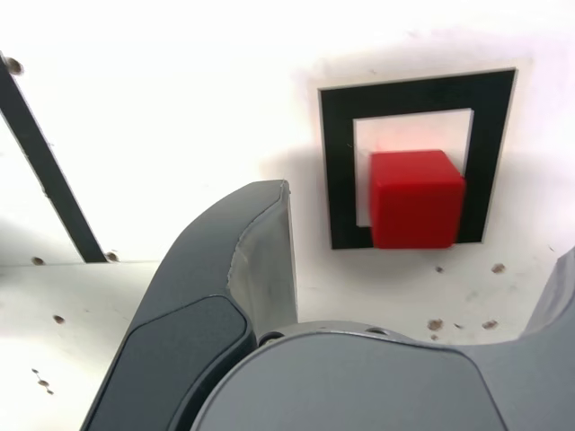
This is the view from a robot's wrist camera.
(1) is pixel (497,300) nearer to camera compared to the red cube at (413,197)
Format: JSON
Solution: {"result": false}
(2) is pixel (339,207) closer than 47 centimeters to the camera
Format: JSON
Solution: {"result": true}
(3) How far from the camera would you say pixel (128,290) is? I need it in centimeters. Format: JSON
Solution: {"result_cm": 28.1}
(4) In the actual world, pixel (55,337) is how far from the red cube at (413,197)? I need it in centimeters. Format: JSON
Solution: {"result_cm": 34.0}
